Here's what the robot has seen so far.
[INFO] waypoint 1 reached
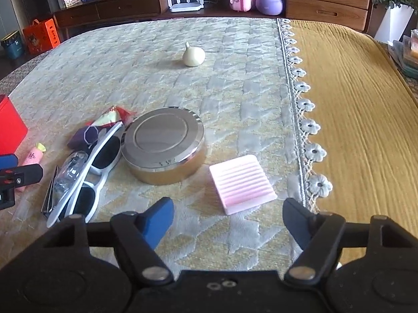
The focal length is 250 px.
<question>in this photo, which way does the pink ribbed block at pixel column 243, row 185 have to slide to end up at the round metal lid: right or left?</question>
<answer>left</answer>
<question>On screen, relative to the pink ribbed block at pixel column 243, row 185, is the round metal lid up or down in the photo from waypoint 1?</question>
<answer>up</answer>
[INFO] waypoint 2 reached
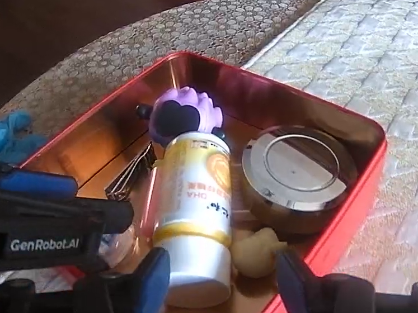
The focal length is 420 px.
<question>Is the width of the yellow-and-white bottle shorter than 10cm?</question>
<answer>yes</answer>
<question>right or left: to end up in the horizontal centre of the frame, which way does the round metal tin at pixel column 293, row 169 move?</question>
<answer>left</answer>
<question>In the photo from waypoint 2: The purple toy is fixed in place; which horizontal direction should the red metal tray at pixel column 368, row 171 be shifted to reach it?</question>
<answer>left</answer>
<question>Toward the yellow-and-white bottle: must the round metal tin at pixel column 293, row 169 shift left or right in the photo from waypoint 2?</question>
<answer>left</answer>
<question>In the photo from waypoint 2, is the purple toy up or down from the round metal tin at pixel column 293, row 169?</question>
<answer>up</answer>
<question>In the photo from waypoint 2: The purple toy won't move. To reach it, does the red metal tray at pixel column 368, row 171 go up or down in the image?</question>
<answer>up</answer>
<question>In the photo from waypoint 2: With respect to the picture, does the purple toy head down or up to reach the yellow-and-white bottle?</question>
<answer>down</answer>
